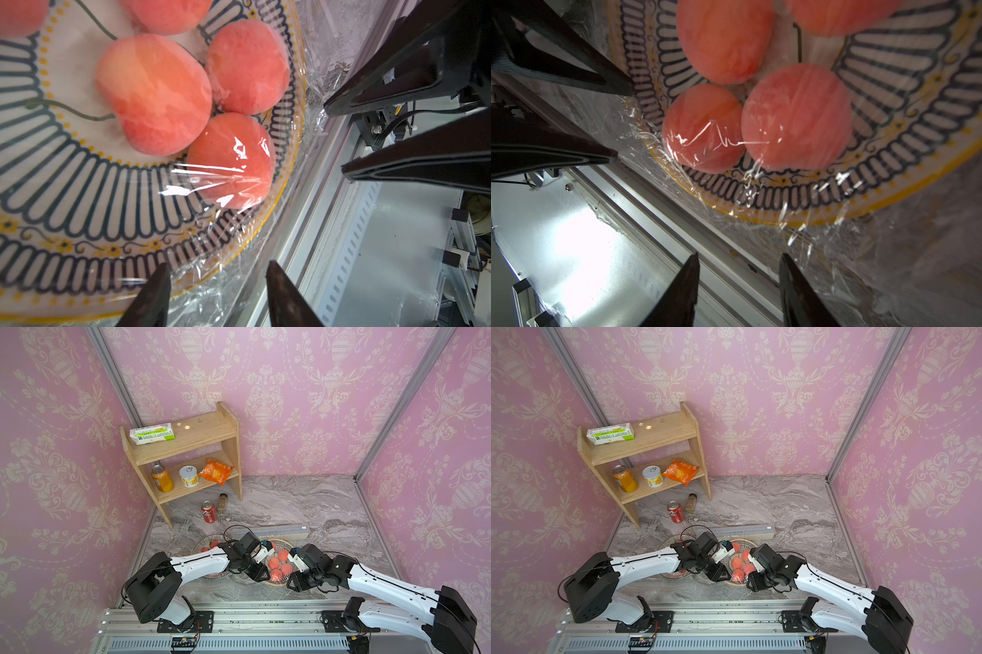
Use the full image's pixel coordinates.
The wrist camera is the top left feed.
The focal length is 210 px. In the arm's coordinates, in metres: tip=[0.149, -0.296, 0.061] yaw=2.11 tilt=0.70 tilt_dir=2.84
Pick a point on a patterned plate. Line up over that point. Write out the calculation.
Patterned plate: at (22, 171)
Spot straight below the gripper: (193, 247)
Error right in the image ≈ -0.074 m
Error up in the image ≈ 0.043 m
Image right, in the arm's axes = (cos(yaw), sin(yaw)) = (cos(2.11), sin(2.11)) = (-0.513, 0.858)
Image up, in the arm's axes = (-sin(yaw), cos(yaw)) = (-0.858, -0.513)
Move = error right × image right + error up × image up = -0.074 × (-0.513, 0.858) + 0.043 × (-0.858, -0.513) = (0.001, -0.086) m
Target = tip + move = (0.149, -0.296) + (0.001, -0.086) = (0.150, -0.382) m
Length of the move = √(0.001² + (-0.086)²) = 0.086 m
Lined up to begin with (within 0.02 m)? 0.086 ≥ 0.02, so no
